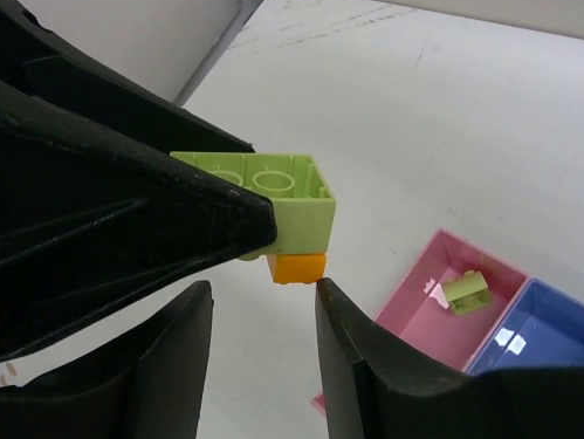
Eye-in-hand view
Operator: Is the gap between the camera and the point at (524, 77) smaller than 200 millimeters?
Robot: Nope
Operator: Compare the depth of the point at (29, 8) and the point at (159, 104). Which is farther?
Robot: point at (29, 8)
Operator: The point at (185, 60) — depth, in millimetres? No need to be exact. Just the number.
Robot: 762
Operator: distance from camera to the point at (136, 319), in millimetres? No need to be exact. Just the number.
Robot: 542
Operator: Estimate depth: the point at (275, 376). Measure in millimetres. No need to be exact. Just the number.
Robot: 439
Operator: How far off is the point at (355, 63) from whoever took this picture, in millimetres? No need to be exact. Just the number.
Robot: 563
Operator: Using depth, how far is the point at (29, 8) from the point at (185, 60), in millimetres? No need to be exact. Just the number.
Robot: 250
